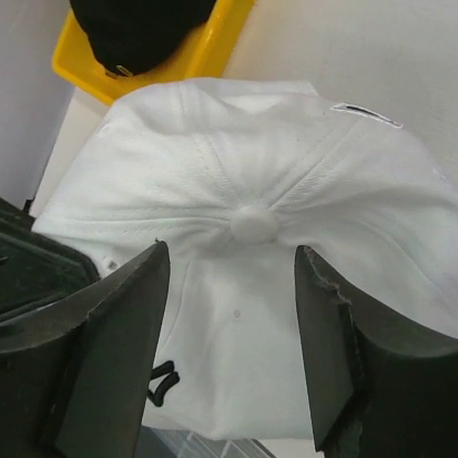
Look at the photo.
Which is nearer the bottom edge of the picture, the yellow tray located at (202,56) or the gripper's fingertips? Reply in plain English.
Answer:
The gripper's fingertips are closer to the bottom edge than the yellow tray located at (202,56).
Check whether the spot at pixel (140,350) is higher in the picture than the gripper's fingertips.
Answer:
No.
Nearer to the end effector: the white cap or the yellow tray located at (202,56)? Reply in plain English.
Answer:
Looks like the white cap.
